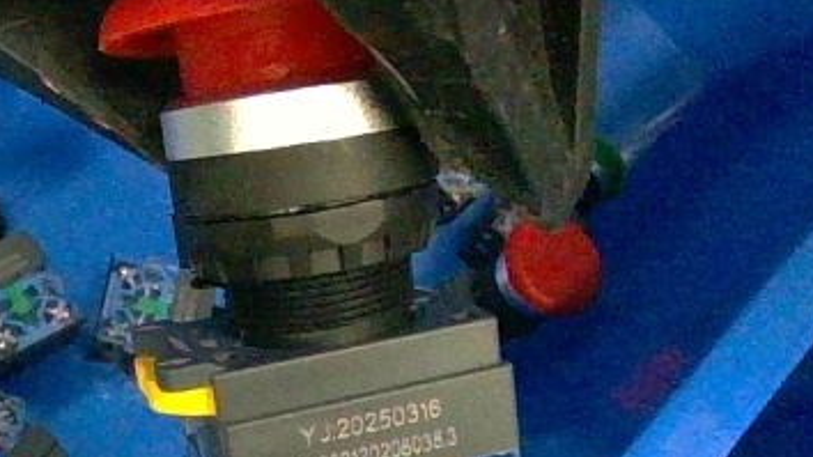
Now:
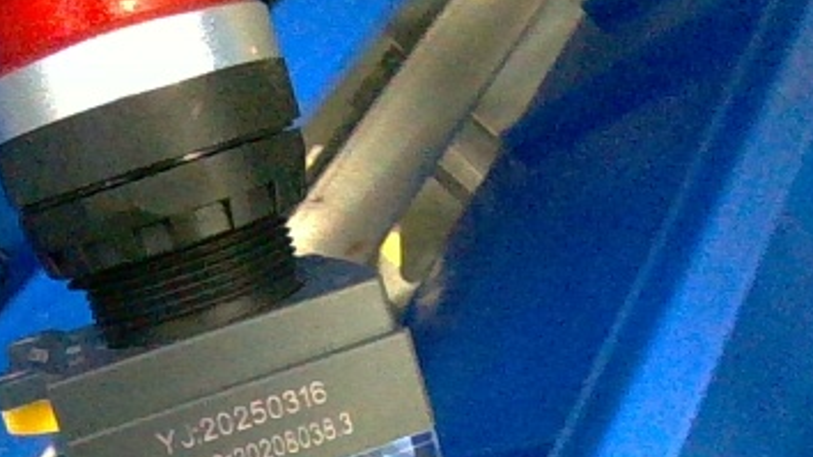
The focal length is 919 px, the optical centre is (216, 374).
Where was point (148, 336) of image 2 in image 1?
moved
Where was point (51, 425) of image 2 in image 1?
moved
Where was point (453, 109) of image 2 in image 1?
hidden
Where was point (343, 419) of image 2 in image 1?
moved
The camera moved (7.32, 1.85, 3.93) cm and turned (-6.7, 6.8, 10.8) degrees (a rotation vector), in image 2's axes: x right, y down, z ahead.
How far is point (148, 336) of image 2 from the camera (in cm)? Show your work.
Same point in image 1: it moved, so can't triangulate
Estimated depth ≈ 8.7 cm
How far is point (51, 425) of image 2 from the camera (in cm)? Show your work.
Same point in image 1: it moved, so can't triangulate
Estimated depth ≈ 8.9 cm
